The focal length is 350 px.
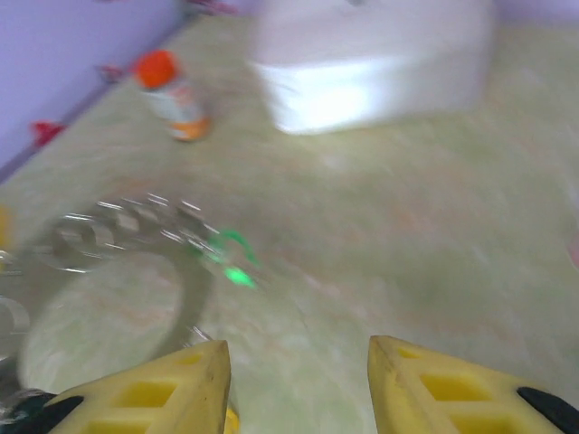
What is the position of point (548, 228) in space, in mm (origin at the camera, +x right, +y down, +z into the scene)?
(215, 9, 291)

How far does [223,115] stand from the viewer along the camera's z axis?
506 millimetres

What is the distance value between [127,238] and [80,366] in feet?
0.47

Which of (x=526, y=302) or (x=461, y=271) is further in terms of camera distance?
(x=461, y=271)

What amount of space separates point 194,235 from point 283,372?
179 mm

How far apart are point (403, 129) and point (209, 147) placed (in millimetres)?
247

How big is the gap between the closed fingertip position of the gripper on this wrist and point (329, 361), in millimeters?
198

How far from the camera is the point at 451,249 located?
30.2 centimetres

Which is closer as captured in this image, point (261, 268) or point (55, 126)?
point (261, 268)

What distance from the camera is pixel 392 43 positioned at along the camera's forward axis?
35.0 cm

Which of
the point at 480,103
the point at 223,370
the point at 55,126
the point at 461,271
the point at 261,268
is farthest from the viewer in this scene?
the point at 55,126

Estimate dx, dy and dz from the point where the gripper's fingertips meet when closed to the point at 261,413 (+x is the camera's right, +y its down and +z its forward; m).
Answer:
(-0.025, 0.111, 0.170)

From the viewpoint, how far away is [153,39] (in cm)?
77.6

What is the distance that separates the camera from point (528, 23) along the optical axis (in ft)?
1.51

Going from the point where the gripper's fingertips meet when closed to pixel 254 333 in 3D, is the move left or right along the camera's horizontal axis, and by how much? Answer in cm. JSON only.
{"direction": "left", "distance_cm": 3.4}

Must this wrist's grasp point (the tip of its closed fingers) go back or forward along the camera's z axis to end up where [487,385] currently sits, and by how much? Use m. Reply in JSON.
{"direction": "back", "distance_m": 0.028}

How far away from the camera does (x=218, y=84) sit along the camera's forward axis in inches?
22.02

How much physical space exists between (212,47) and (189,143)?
264 millimetres

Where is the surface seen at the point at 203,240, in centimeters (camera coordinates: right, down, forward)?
(-9.5, 2.4, 37.7)

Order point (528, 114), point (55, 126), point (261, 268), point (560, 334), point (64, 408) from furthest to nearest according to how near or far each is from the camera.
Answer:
point (55, 126)
point (528, 114)
point (261, 268)
point (560, 334)
point (64, 408)

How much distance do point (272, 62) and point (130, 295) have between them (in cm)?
28.5

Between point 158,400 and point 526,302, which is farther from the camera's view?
point 526,302

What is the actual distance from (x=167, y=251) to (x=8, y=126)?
1.544 ft

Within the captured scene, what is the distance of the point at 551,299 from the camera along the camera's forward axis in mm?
260

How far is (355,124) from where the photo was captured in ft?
1.38

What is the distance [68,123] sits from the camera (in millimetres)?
686

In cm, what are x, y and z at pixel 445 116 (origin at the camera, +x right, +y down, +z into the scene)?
(17.3, -11.5, 39.6)
